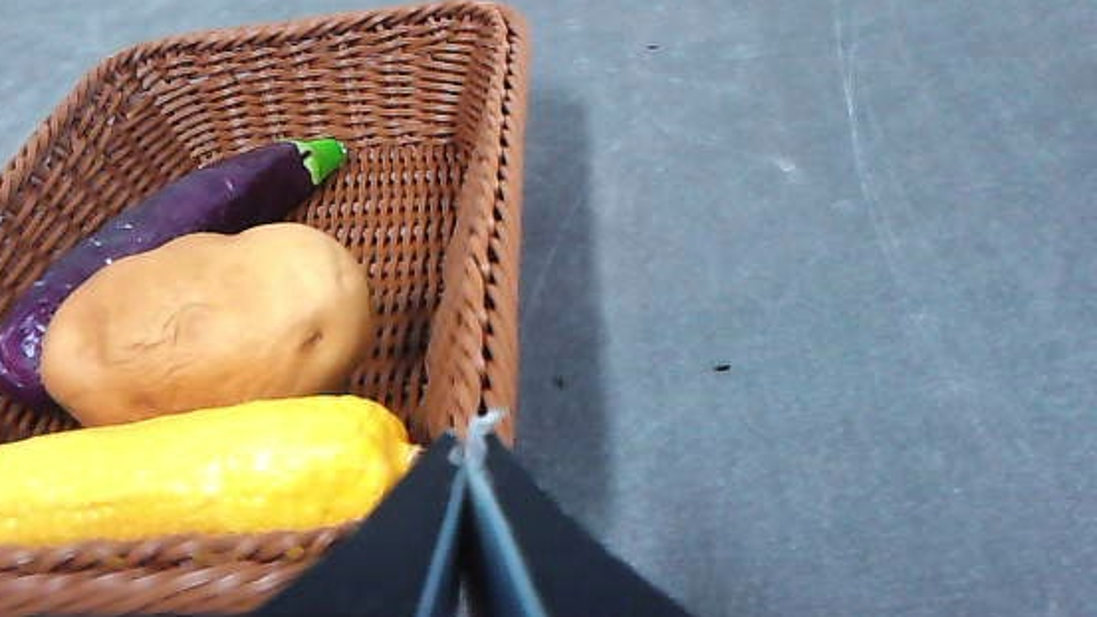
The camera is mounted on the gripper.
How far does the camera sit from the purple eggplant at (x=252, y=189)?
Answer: About 34.0 cm
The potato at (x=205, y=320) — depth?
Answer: About 24.1 cm
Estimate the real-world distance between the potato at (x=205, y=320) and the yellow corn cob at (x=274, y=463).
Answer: About 4.8 cm
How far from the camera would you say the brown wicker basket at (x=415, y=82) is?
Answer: About 40.2 cm
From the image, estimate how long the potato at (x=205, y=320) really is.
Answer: About 8.9 cm
